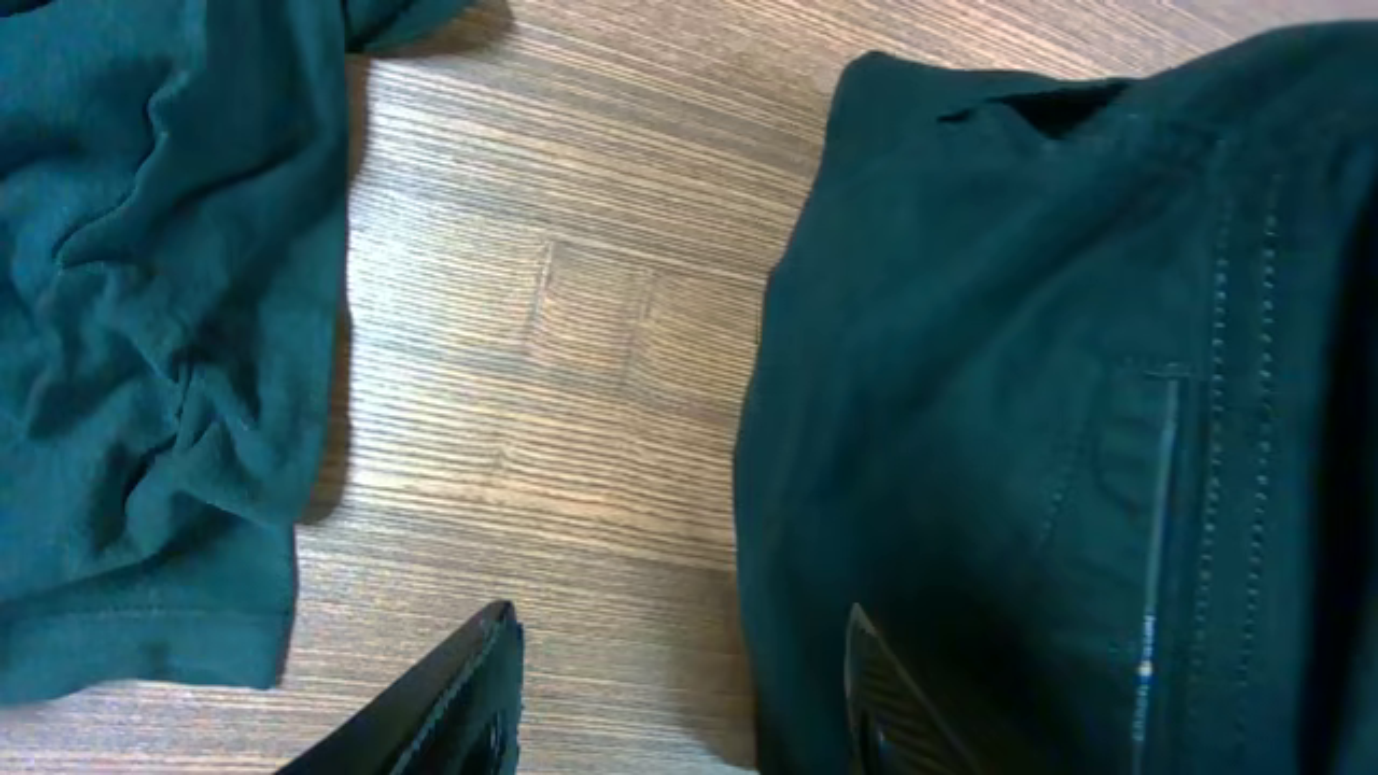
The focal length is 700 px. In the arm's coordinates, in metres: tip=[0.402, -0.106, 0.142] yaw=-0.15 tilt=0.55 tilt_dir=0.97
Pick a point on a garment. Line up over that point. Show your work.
Garment: pixel (175, 117)
Going straight down, the gripper lands at: (571, 498)
Offset right in the image ~ -0.103 m
Offset up in the image ~ 0.100 m
Image right, in the arm's axes = (cos(yaw), sin(yaw)) = (cos(-0.15), sin(-0.15)) = (0.989, -0.149)
Image up, in the arm's axes = (-sin(yaw), cos(yaw)) = (0.149, 0.989)
Move = offset right * image right + offset up * image up = -0.103 * (0.989, -0.149) + 0.100 * (0.149, 0.989) = (-0.087, 0.114) m
Target = tip + move = (0.402, -0.106) + (-0.087, 0.114) = (0.315, 0.008) m
Length of the move = sqrt((-0.087)**2 + 0.114**2) = 0.143 m
Lined up before the move (within 0.02 m)? 0.143 >= 0.02, so no
